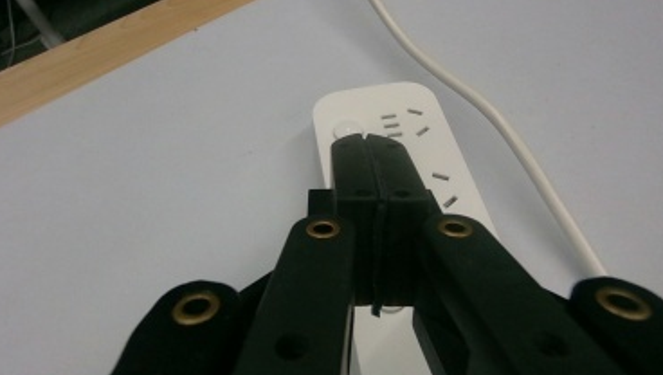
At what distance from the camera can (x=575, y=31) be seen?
0.286 metres

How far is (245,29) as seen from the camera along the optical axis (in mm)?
317

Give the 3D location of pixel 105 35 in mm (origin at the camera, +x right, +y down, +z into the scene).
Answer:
(-208, -140, 360)

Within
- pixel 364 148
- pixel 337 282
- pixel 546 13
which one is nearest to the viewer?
pixel 337 282

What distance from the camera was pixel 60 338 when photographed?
0.188 m

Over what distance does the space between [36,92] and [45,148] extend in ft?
0.314

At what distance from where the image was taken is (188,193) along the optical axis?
229 mm

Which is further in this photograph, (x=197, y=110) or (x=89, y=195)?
(x=197, y=110)

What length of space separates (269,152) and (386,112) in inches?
3.04

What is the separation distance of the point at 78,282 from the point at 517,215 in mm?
232

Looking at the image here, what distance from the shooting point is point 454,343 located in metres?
0.069

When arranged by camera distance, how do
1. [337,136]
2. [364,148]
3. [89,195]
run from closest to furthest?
[364,148] < [337,136] < [89,195]

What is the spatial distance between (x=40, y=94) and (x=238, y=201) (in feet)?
0.732

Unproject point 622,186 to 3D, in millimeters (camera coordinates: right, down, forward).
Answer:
(159, 0, 210)

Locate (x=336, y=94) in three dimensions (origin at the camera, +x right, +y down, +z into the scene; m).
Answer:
(0.003, -0.053, 0.222)

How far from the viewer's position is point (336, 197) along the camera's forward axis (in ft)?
0.282

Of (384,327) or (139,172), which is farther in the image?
(139,172)

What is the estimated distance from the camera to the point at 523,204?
0.679ft

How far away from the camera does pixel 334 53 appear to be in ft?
0.957

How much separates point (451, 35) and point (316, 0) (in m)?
0.120

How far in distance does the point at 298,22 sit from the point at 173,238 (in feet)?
0.661

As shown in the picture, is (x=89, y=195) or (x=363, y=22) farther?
(x=363, y=22)

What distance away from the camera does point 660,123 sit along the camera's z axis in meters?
0.233
